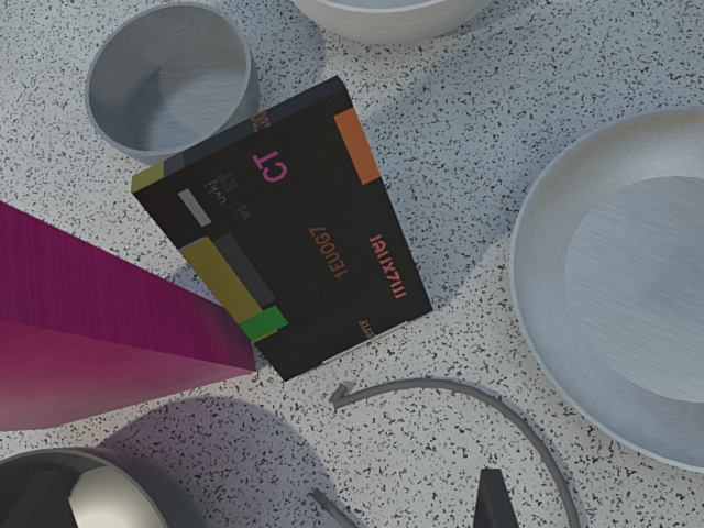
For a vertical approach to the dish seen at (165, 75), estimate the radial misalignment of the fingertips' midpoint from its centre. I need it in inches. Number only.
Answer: 9.0
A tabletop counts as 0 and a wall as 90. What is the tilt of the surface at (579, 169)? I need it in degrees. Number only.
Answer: 32
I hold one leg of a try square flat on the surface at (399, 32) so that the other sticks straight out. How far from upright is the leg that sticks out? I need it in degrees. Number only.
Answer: 80
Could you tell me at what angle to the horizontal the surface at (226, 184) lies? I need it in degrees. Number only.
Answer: 58
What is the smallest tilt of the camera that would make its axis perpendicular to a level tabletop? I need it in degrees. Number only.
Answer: 18
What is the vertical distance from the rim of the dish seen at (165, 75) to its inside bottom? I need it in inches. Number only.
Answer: 1.3
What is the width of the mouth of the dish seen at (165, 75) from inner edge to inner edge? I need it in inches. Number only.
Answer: 3.7
